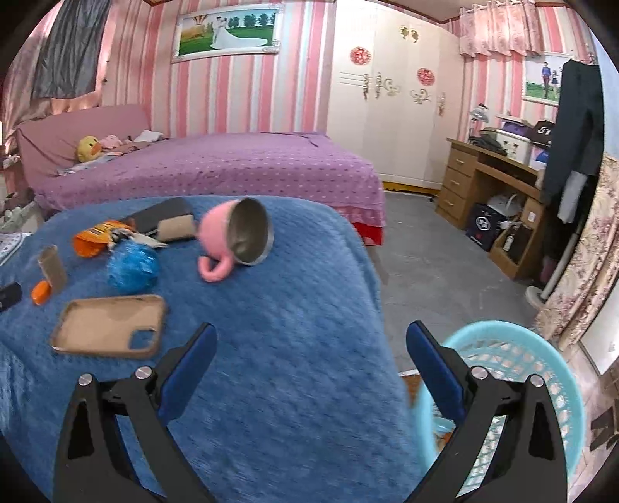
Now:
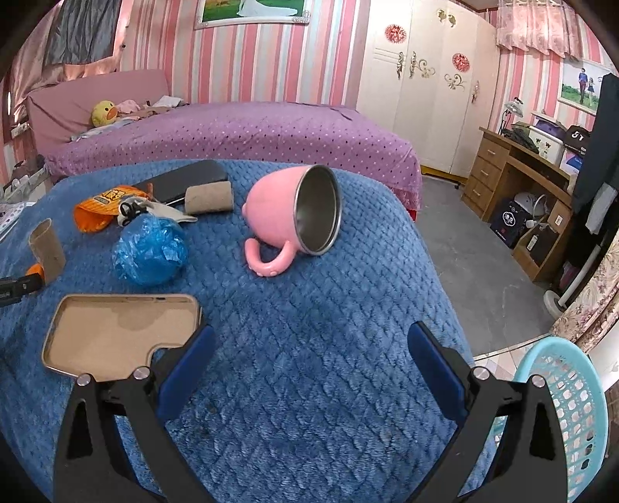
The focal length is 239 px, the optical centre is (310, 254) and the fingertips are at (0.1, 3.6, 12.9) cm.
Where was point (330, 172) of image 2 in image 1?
[258, 202]
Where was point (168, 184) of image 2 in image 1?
[146, 219]
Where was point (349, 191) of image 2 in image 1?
[287, 215]
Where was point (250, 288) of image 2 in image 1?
[201, 290]
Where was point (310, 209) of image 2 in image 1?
[249, 232]
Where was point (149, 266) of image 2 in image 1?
[132, 276]
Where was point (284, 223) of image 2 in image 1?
[222, 243]
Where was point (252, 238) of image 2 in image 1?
[203, 256]
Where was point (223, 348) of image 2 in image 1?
[179, 329]
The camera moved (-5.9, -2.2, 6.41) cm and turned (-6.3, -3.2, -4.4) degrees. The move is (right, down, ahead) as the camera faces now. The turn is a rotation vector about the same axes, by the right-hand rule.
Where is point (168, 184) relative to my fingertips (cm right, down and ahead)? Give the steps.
In image 1: (146, 219)
Lens distortion: too large to triangulate
Estimated depth ≈ 26.7 cm
Right of the camera ≈ -18.9 cm
Down from the camera ≈ -9.2 cm
From the fingertips = (right, down, depth) − fingertips = (-18.9, -9.2, 26.7) − (0.1, 3.6, 12.9) = (-19.0, -12.8, 13.8) cm
Between the fingers? no
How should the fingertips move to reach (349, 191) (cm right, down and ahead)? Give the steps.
In image 1: (287, 215)
Lens distortion: small
Without the rotation = (287, 215) rotated by (6.3, 3.2, 4.4) degrees = (304, 186)
Parallax in x = 304 − 349 = -45 px
Pixels from centre = 304 − 310 = -6 px
Depth = (focal length × move right − pixels from centre × move ahead) / parallax = (239 × (-5.9) − (-6) × 6.41) / (-45) = (-1410.1 − (-38.46)) / (-45) = -1371.64 / (-45) = 30.5 cm
Right of the camera ≈ 5.1 cm
Down from the camera ≈ -8.2 cm
From the fingertips = (right, down, depth) − fingertips = (5.1, -8.2, 30.5) − (0.1, 3.6, 12.9) = (5.0, -11.8, 17.6) cm
Between the fingers? no
